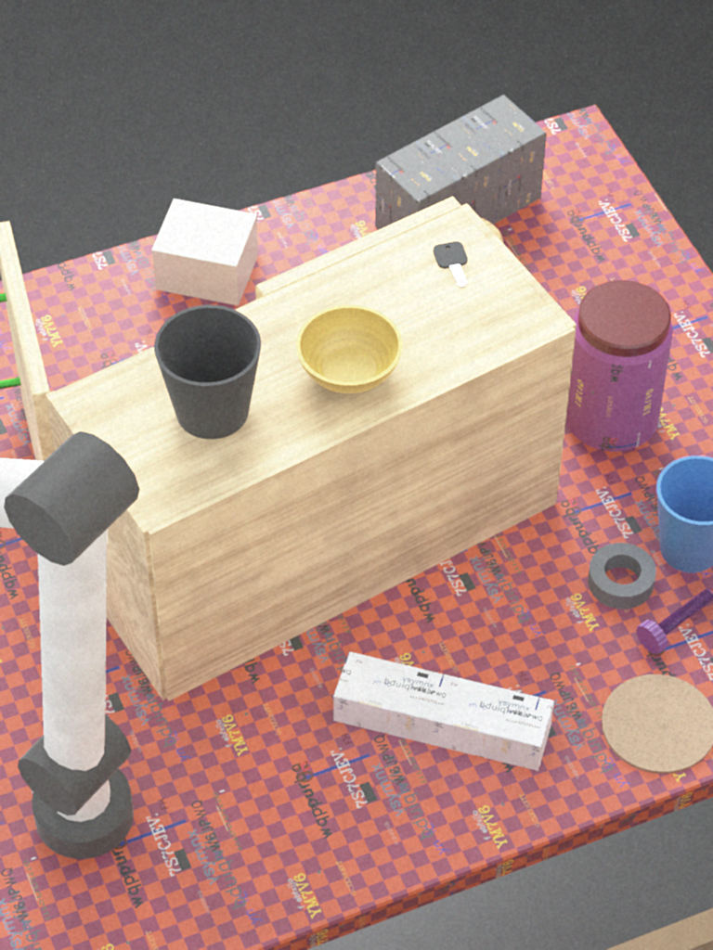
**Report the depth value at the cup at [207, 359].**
Its depth is about 1.92 m.

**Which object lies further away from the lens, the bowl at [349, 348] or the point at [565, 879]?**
The point at [565, 879], by depth.

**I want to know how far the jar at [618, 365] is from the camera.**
I'd estimate 2.10 m.

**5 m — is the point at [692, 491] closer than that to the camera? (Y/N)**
Y

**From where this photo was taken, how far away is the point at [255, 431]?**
Close to 1.91 m.

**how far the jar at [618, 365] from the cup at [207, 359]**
It's about 0.39 m.

